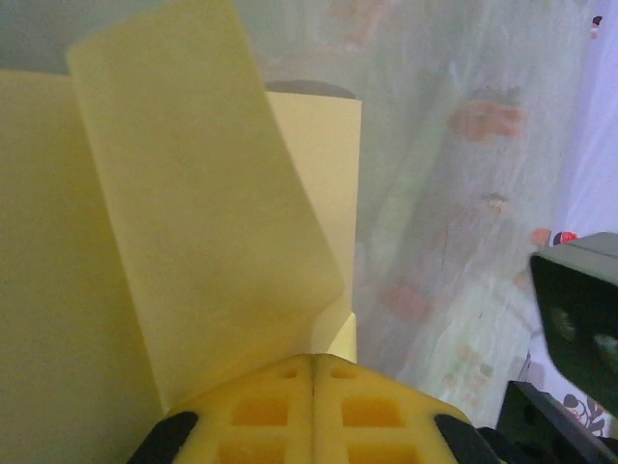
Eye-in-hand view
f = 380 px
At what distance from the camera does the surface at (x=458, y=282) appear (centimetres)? 20.1 centimetres
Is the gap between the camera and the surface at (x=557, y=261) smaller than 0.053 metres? no
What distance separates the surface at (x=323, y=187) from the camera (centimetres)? 8.7 centimetres
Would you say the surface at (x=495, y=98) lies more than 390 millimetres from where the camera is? no
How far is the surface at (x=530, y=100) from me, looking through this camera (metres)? 0.262 metres
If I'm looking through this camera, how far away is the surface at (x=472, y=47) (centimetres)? 15.7 centimetres
